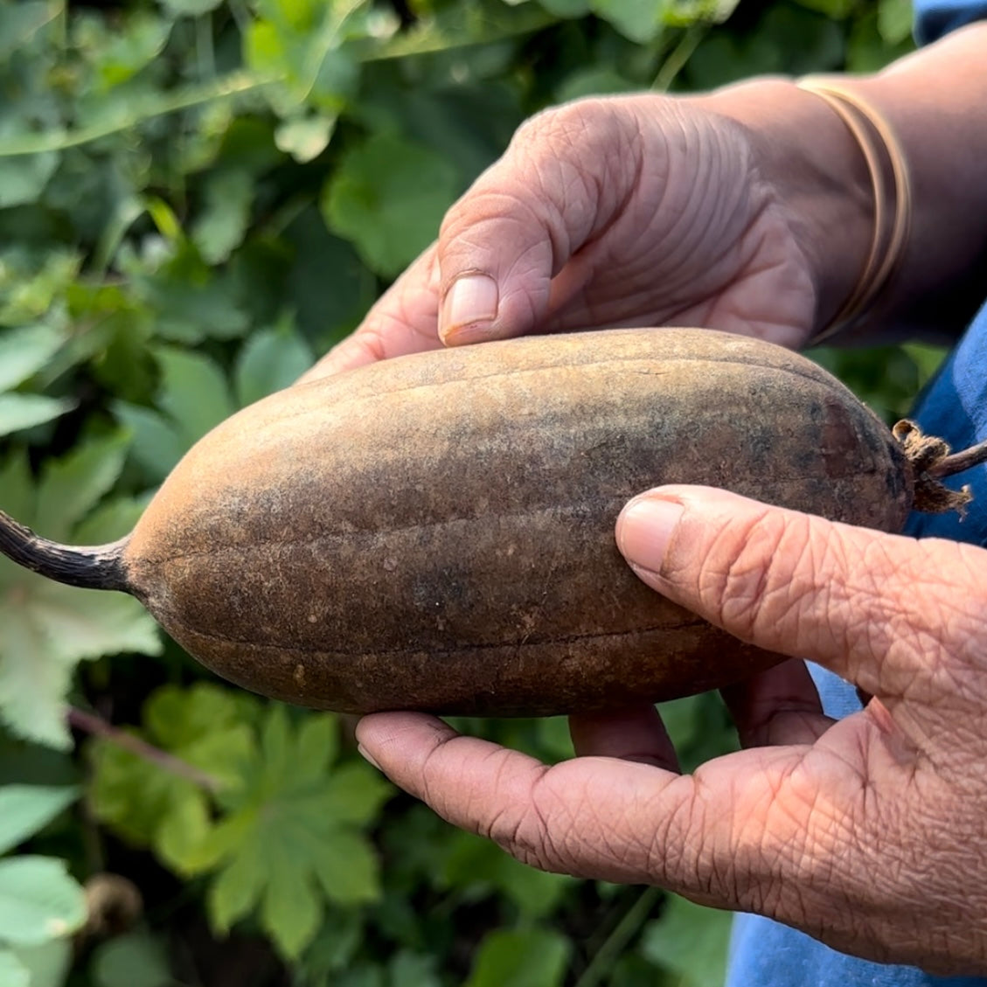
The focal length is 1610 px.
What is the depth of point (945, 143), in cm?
39.3
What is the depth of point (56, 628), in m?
0.405
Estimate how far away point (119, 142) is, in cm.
52.0
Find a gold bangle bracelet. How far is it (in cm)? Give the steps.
Pixel: (901, 190)
Opposite edges: (864, 99), (870, 310)
Apparent size = √((870 − 864)² + (310 − 99)²) = 211 px
Actual size ≈ 5.2 cm
Distance from the camera = focal length × actual size ÷ apparent size = 1610 × 5.2 ÷ 211 = 39.7 cm
